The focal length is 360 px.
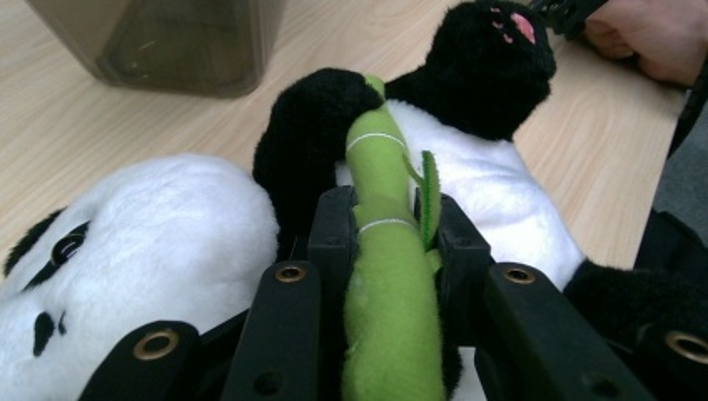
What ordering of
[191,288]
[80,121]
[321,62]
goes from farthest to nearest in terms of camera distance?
[321,62]
[80,121]
[191,288]

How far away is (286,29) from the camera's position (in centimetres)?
30.3

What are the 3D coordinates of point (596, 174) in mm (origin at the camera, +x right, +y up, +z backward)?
(175, 19, -259)

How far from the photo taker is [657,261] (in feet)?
0.945

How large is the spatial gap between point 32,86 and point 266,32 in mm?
168

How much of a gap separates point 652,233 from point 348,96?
31.1 cm

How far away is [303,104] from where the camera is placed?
0.131 m

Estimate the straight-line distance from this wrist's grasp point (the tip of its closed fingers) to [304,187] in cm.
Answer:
4.8

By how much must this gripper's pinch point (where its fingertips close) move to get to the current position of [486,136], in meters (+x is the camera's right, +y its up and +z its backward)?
(0.047, 0.035, -0.041)

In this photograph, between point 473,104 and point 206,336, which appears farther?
point 473,104

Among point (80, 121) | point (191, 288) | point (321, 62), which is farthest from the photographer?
point (321, 62)

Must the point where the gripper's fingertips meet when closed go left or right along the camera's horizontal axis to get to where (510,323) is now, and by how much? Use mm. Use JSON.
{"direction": "right", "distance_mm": 17}

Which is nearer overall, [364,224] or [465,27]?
[364,224]

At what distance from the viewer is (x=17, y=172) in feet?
0.721

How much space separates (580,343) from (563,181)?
23.1cm

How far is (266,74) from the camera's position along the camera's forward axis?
0.277 meters

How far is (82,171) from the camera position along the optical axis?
22.4cm

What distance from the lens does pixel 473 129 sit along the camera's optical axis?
0.501ft

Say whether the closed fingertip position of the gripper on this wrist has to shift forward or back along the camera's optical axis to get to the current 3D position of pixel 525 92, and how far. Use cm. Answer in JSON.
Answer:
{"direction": "forward", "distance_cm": 2.9}

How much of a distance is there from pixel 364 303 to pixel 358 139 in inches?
2.51

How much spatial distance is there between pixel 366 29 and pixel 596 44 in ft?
0.671

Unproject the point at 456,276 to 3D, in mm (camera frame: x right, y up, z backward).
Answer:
(23, -17, -80)

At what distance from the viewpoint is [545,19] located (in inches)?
10.68

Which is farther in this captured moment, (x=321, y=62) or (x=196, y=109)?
(x=321, y=62)

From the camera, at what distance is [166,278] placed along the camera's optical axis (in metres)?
0.087

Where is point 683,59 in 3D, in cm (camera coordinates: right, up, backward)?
(26.3, 11.3, -28.7)

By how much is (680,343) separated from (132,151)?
0.885 ft
